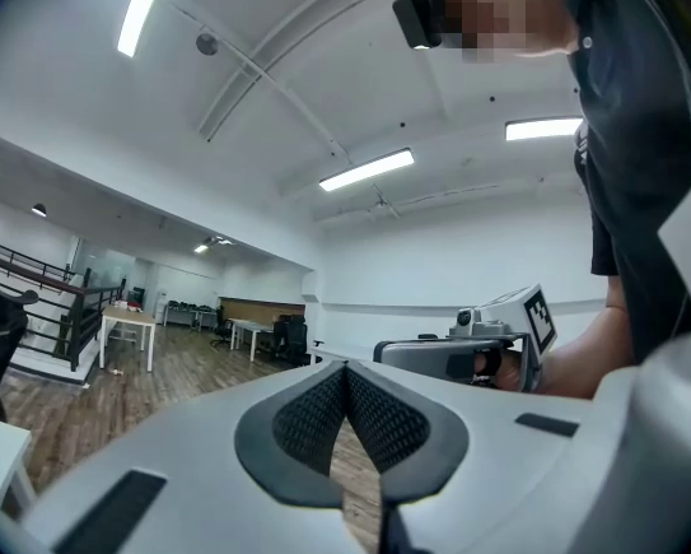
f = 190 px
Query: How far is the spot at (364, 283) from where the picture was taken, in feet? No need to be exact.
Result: 11 ft
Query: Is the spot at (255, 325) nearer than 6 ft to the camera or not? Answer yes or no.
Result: No
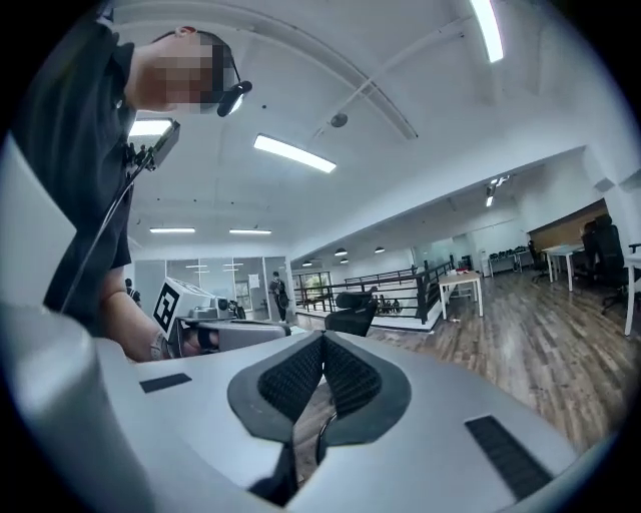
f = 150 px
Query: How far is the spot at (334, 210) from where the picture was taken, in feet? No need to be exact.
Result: 13 ft
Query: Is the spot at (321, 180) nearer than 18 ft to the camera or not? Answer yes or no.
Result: Yes
